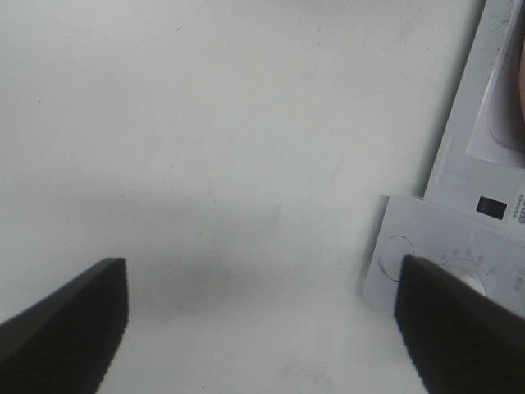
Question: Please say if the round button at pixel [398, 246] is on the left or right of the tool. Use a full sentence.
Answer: The round button at pixel [398, 246] lies to the gripper's right.

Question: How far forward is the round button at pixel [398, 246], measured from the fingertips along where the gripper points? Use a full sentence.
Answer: Depth-wise, along the approach, the round button at pixel [398, 246] lies in front of the fingers by 17.1 cm.

